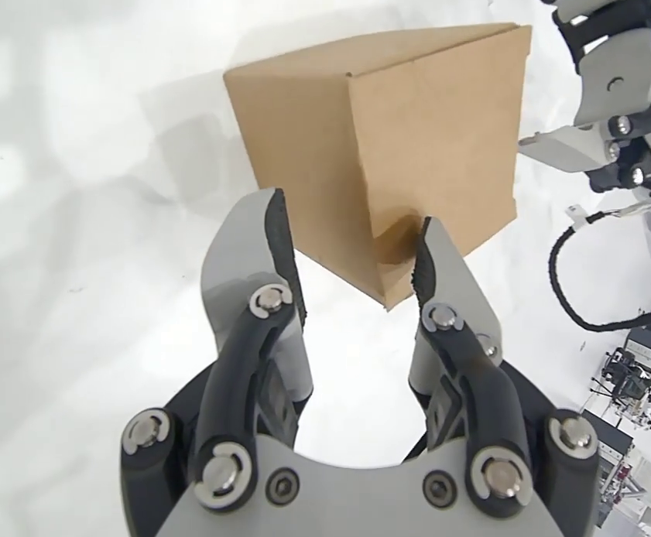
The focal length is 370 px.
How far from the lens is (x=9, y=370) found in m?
0.145

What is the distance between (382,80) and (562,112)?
325mm

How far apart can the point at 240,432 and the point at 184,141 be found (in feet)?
0.388

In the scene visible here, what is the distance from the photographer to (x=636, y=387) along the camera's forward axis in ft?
17.807

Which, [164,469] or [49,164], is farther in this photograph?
[49,164]

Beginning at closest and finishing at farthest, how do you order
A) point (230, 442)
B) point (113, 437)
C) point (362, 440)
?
point (230, 442), point (113, 437), point (362, 440)

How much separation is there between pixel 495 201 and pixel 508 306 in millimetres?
310

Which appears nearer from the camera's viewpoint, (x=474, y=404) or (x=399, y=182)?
(x=474, y=404)

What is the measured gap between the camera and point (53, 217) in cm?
13.2

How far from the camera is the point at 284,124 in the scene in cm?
12.7

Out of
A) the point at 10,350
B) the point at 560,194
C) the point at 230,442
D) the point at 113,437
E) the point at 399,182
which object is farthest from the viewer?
the point at 560,194

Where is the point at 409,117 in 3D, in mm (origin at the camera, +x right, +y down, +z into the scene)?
(26, -46, 108)

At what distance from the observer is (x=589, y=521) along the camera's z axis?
2.42 inches

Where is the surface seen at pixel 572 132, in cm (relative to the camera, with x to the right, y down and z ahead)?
(10.5, -5.7, 14.3)

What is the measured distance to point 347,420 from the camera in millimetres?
304

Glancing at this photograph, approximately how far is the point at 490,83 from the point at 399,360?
0.786 feet

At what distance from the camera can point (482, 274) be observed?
13.71 inches

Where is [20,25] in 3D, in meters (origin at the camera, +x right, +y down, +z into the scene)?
(-0.091, -0.072, 0.104)

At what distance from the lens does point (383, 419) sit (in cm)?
34.0

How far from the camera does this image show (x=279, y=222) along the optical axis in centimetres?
11.4

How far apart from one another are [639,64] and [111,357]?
0.287 m

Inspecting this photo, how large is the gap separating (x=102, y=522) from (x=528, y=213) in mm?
405
